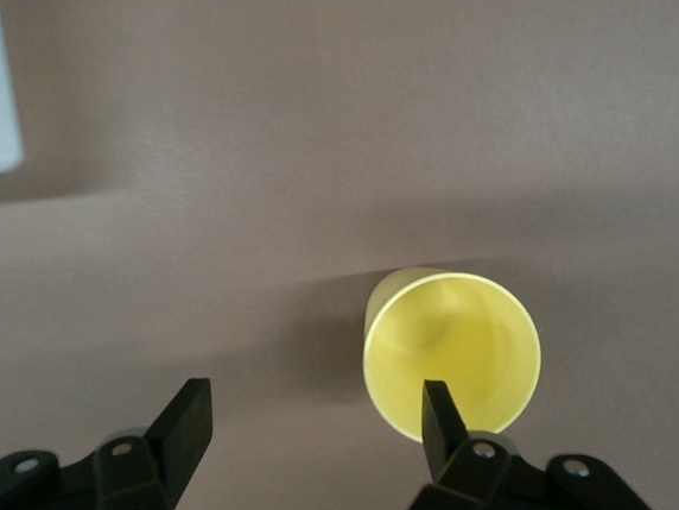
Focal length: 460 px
The gripper is lined up with the yellow cup @ (455, 328) once it moves 8cm right and 0cm up.
Measured from the camera, the yellow cup @ (455, 328) is 27cm away.
